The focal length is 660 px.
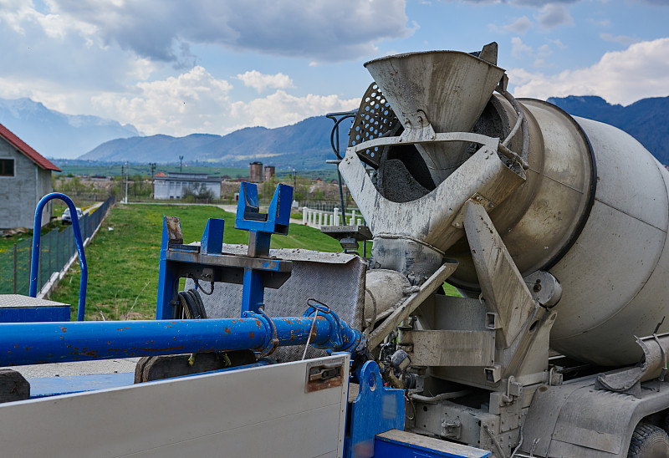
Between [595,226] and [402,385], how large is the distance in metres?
2.28

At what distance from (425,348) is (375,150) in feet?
6.46

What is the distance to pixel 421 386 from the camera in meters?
5.67

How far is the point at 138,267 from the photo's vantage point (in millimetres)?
18031

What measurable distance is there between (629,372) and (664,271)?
3.42ft

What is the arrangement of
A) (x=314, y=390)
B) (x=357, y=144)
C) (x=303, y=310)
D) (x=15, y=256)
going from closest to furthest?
(x=314, y=390) → (x=303, y=310) → (x=357, y=144) → (x=15, y=256)

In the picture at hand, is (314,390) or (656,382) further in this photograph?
(656,382)

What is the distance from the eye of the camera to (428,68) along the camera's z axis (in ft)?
16.9

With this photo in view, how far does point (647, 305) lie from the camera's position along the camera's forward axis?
20.0ft

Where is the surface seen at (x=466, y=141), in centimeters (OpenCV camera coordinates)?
(105, -70, 528)

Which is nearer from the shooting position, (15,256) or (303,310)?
(303,310)

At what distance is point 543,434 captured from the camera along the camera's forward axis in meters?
5.29

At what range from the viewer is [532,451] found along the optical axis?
526 cm

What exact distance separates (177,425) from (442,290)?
13.8 feet

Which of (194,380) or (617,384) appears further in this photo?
(617,384)

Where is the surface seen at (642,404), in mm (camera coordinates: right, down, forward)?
(2451, 1394, 5262)

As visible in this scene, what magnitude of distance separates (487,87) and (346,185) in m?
1.58

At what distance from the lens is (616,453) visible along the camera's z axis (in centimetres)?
494

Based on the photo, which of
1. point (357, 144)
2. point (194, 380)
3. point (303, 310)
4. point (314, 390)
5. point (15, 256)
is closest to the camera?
point (194, 380)

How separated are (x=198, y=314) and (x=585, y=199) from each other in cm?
365

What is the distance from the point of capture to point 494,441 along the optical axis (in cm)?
509

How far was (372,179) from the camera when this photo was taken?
6.17 meters

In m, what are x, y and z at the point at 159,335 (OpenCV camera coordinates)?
(-0.62, 0.38, 2.34)
